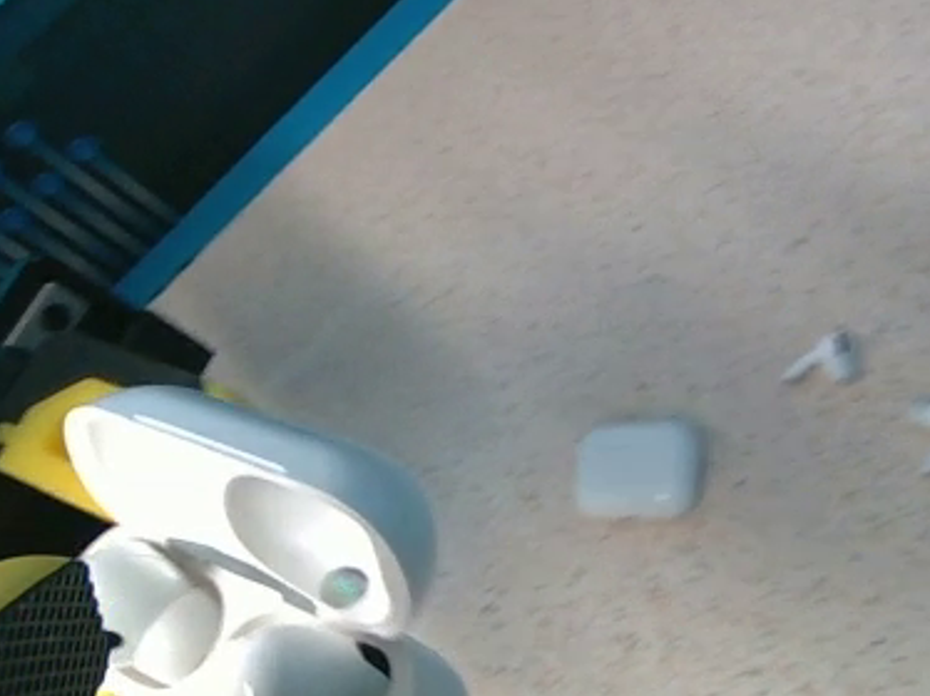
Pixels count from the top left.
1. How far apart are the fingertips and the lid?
1.4in
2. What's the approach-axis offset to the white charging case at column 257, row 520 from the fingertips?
0.9in
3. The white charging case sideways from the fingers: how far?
1.5in to the left
